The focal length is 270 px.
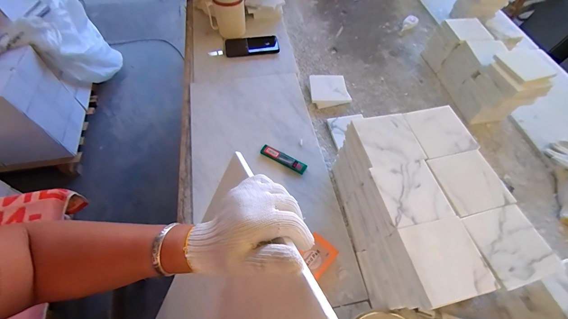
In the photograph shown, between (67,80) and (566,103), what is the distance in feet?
6.968

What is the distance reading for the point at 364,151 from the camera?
451 mm

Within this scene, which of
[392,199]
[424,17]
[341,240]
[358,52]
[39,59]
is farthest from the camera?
[39,59]

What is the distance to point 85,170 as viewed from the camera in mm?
1547

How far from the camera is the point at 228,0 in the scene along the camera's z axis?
0.788 m

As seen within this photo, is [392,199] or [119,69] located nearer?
[392,199]

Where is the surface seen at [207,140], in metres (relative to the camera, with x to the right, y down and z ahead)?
(-0.190, -0.046, 0.664)

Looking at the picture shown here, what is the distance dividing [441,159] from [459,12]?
79.9 centimetres

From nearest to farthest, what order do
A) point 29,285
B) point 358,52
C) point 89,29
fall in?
point 29,285, point 358,52, point 89,29

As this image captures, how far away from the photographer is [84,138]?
5.067 feet

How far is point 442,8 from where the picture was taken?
1052 mm

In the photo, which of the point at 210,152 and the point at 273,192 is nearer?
the point at 273,192

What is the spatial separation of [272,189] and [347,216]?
327mm

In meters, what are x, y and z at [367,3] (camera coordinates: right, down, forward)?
(0.322, -0.605, 1.042)

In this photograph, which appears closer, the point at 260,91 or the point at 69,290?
the point at 69,290

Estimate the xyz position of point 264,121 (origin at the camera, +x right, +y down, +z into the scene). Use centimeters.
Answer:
(-5.1, -9.8, 70.2)

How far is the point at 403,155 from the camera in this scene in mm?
449

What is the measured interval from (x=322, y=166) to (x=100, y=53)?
5.723 ft

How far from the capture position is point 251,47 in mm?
862

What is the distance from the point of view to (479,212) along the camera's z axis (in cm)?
40.3

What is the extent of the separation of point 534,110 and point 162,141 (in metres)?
1.791

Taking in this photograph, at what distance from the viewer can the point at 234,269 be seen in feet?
0.877

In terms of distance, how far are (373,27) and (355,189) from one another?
27.22 inches
